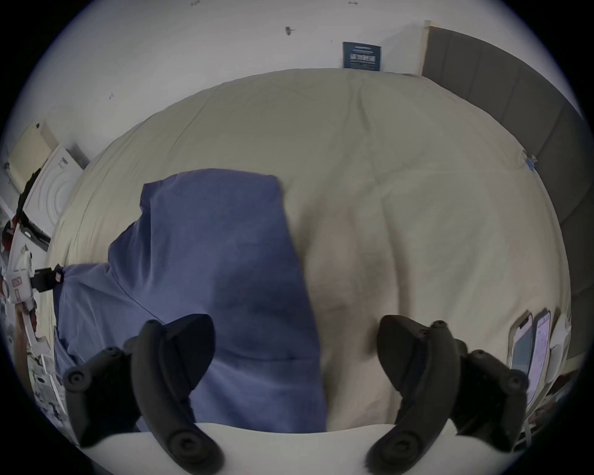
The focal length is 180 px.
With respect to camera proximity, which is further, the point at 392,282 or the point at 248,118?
the point at 248,118

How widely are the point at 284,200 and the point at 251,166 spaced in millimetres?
66

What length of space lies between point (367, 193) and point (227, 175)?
0.15 m

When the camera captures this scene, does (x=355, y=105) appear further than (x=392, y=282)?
Yes

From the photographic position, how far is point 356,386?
0.09m

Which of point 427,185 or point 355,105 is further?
point 355,105

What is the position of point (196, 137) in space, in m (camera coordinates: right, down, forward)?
(-0.175, -0.175, 0.241)

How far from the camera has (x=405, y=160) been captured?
0.17 m

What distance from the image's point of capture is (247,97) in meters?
0.30

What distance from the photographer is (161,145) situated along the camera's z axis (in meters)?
0.26

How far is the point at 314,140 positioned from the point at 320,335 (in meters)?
0.20

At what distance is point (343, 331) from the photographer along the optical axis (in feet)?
0.35

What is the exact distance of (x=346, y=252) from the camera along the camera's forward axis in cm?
13.0

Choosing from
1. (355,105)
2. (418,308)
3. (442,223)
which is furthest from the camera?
(355,105)

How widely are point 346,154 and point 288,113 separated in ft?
0.44

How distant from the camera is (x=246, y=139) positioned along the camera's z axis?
0.21 metres

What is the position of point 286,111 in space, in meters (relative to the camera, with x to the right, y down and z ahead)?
(-0.017, -0.205, 0.237)

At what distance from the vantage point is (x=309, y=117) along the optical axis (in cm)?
21.9

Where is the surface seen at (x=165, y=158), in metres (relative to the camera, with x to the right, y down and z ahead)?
(-0.230, -0.139, 0.229)

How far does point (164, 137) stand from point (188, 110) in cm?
15.2

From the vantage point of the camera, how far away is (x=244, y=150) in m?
0.20

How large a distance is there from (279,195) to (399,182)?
0.398ft

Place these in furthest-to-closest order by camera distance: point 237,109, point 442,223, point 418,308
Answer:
point 237,109 > point 442,223 > point 418,308
